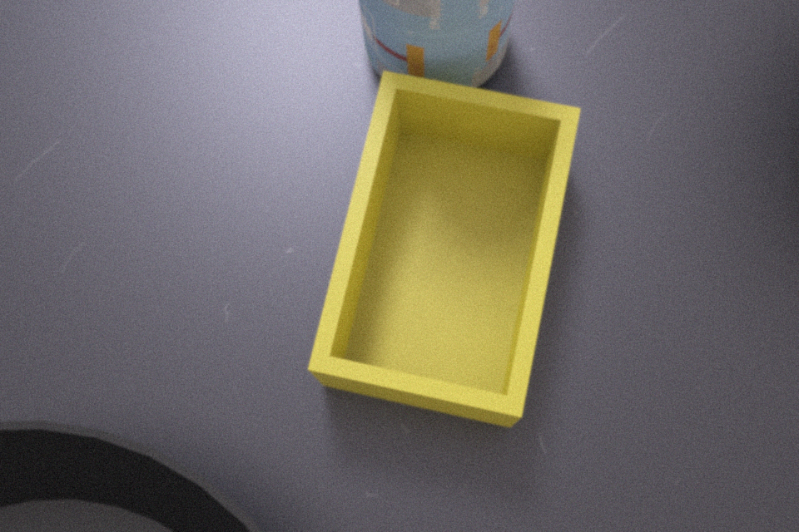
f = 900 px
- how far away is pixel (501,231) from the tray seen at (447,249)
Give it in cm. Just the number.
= 2.4
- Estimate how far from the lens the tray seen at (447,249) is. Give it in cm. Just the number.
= 37.0
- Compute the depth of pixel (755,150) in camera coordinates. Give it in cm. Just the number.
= 38.0
